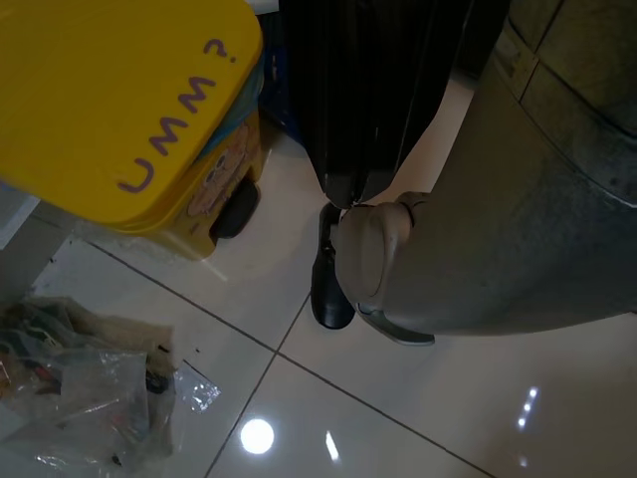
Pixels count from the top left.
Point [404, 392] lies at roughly 61.2 cm from the camera.
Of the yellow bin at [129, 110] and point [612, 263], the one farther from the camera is the yellow bin at [129, 110].
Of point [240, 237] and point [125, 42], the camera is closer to point [125, 42].
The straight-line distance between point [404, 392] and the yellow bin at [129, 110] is 53.2 cm.
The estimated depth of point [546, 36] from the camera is 13.2 cm.
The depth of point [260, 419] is 59.5 cm.
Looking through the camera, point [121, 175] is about 35.2 cm away.
